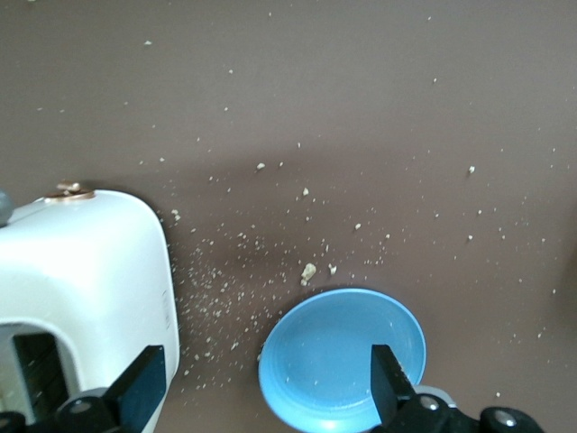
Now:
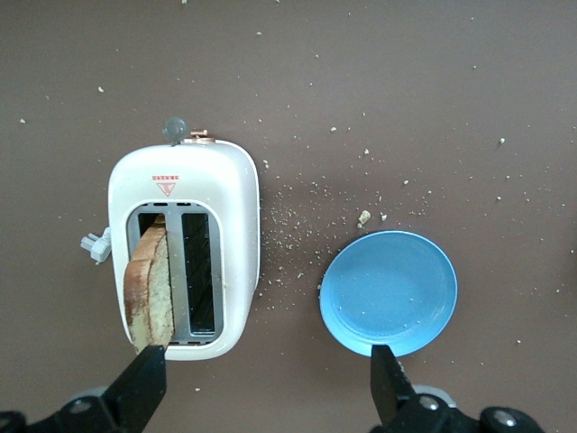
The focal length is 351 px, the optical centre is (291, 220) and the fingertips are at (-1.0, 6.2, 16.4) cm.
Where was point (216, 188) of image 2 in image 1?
[62, 298]
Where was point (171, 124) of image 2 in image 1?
out of view
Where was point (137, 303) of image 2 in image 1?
out of view
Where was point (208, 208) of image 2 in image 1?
[51, 327]
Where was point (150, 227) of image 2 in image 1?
out of view
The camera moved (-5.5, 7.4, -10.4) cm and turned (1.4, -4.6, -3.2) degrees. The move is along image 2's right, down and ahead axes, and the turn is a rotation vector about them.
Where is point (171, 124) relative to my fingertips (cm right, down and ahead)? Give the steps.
Same point in image 1: out of view, so can't triangulate
Estimated depth ≈ 32.6 cm
Right of the camera = (x - centre x) × depth / focal length = (171 - 291) × 32.6 / 351 = -11.1 cm
Down from the camera = (y - centre y) × depth / focal length = (124 - 220) × 32.6 / 351 = -8.9 cm
From the fingertips = (right, down, depth) - fingertips = (-11.1, -8.9, 32.6) - (-1.0, 6.2, 16.4) = (-10.1, -15.1, 16.2) cm
Between the fingers? no
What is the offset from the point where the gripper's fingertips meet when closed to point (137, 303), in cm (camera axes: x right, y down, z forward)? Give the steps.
Same point in image 1: out of view, so can't triangulate
Estimated depth ≈ 26.9 cm
Right of the camera = (x - centre x) × depth / focal length = (137 - 291) × 26.9 / 351 = -11.8 cm
Down from the camera = (y - centre y) × depth / focal length = (303 - 220) × 26.9 / 351 = 6.4 cm
From the fingertips = (right, down, depth) - fingertips = (-11.8, 6.4, 26.9) - (-1.0, 6.2, 16.4) = (-10.8, 0.2, 10.5) cm
Between the fingers? no
